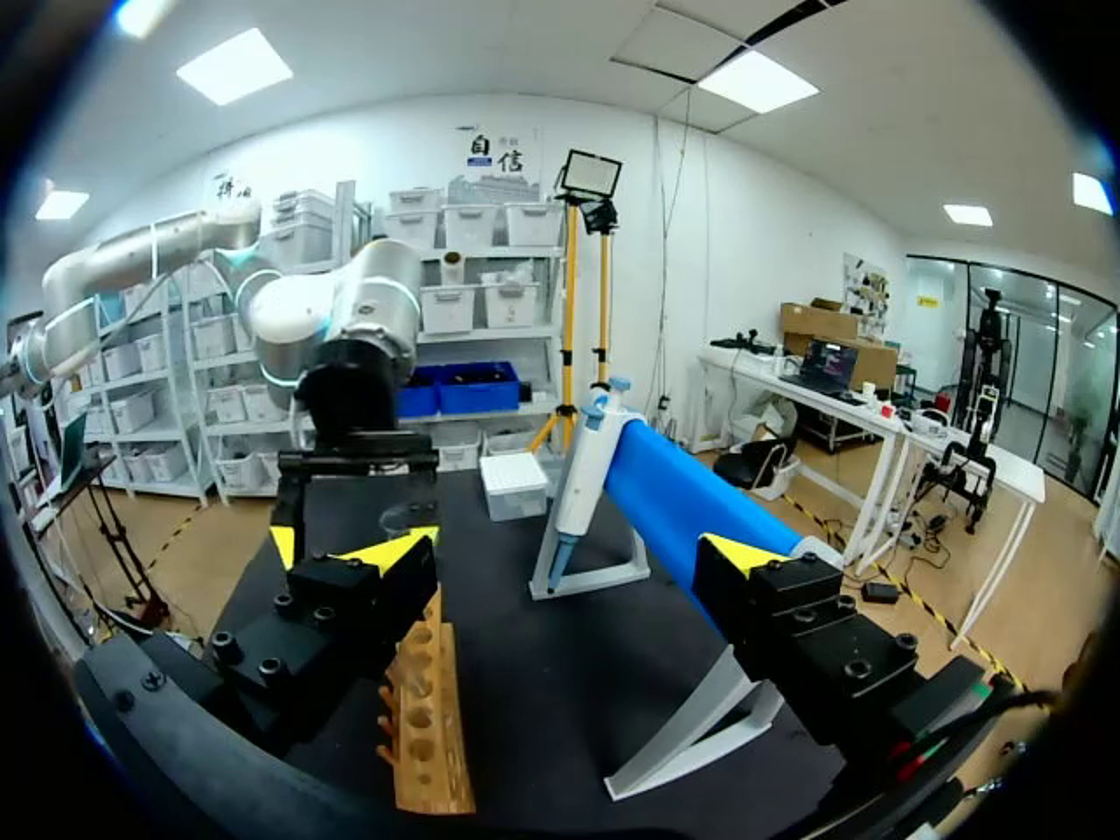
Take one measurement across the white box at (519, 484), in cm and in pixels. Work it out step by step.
Physical span ≈ 10.9 cm
Opposite edges: (484, 489), (548, 480)
Apparent span = √((548 - 484)² + (489 - 480)²) = 65 px
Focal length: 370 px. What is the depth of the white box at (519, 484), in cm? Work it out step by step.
Distance from the camera = focal length · physical span / apparent span = 370 · 10.9 / 65 = 62.0 cm
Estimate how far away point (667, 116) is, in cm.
210.6
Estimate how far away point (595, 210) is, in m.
1.847
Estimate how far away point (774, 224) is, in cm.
262.1
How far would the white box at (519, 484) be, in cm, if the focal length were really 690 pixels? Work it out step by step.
Distance from the camera = focal length · physical span / apparent span = 690 · 10.9 / 65 = 115.7 cm
